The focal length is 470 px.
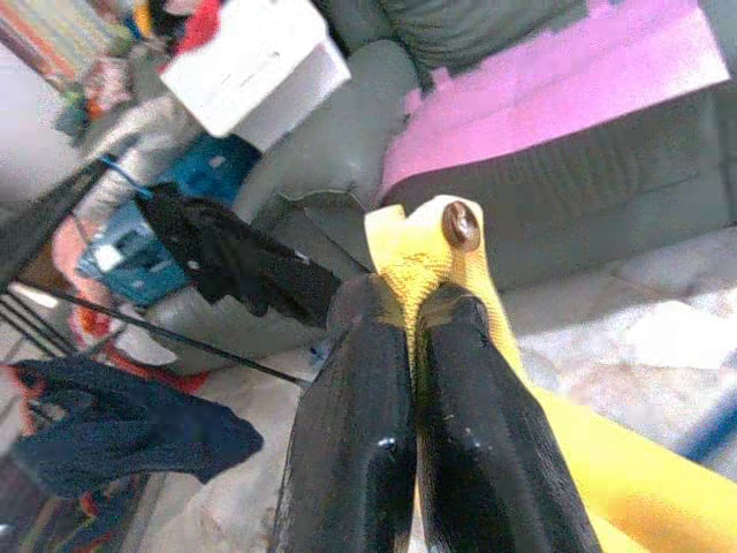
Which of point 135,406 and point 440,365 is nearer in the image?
point 440,365

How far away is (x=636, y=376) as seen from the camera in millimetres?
853

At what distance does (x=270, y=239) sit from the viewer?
86.0 centimetres

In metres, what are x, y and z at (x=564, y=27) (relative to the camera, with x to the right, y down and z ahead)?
(0.396, -0.515, 0.946)

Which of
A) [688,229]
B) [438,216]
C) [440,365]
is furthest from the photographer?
[688,229]

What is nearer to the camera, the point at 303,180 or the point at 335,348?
the point at 335,348

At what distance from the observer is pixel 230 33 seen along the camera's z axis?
1.036 meters

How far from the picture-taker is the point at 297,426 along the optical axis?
66 mm

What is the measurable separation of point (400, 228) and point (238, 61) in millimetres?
1108

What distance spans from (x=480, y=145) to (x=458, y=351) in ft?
2.617

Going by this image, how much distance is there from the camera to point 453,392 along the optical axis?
63mm

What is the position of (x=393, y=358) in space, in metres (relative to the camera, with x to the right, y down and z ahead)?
(0.003, 0.012, 0.068)

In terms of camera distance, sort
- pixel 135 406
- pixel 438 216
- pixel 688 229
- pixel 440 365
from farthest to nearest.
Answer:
1. pixel 688 229
2. pixel 135 406
3. pixel 438 216
4. pixel 440 365

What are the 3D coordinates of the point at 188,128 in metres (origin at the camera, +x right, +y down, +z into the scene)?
(-0.481, -0.392, 1.216)

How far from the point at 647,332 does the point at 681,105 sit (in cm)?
43.1

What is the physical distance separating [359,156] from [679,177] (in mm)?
557

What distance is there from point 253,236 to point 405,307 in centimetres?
78.2

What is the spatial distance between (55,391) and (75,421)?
0.262ft

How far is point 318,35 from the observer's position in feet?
3.361

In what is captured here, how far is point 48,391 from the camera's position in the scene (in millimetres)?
576

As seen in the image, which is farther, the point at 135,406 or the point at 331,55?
the point at 331,55

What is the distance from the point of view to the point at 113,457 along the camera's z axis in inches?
21.11

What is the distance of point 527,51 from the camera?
960 millimetres
